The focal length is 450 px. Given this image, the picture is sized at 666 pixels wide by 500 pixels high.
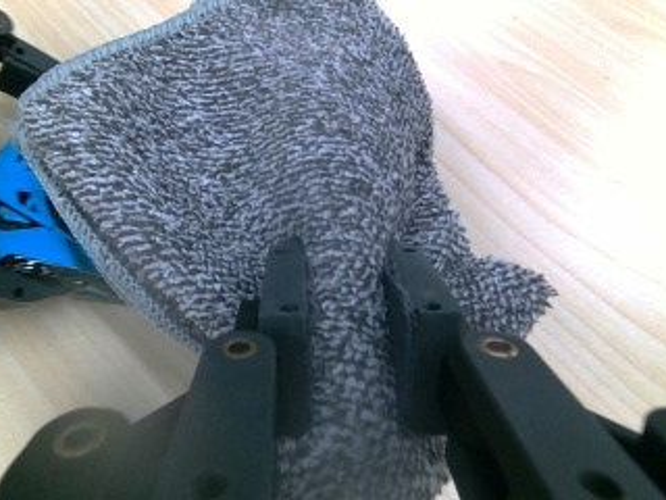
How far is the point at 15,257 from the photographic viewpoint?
12.9 centimetres

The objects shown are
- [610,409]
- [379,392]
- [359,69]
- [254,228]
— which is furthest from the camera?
[610,409]

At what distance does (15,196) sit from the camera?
0.141m

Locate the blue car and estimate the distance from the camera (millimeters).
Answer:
(17, 213), 141 millimeters

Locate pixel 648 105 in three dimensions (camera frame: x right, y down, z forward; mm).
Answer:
(144, -66, 217)

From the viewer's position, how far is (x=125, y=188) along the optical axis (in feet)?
0.307

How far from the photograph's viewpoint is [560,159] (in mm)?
199

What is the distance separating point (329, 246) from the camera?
0.320 feet

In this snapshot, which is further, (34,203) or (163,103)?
(34,203)

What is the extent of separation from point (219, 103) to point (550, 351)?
139 mm

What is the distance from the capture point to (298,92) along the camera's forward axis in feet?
0.408

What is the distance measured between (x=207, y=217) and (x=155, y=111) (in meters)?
0.032

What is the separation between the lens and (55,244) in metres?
0.134

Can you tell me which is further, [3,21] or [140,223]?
[3,21]

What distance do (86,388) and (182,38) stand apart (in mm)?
112

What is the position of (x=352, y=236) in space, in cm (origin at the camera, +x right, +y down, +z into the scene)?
(0.4, -0.3, 9.8)

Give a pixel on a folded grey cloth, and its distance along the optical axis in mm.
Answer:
(246, 165), 112 mm

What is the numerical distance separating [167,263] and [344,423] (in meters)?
0.047

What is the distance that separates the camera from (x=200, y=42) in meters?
0.123
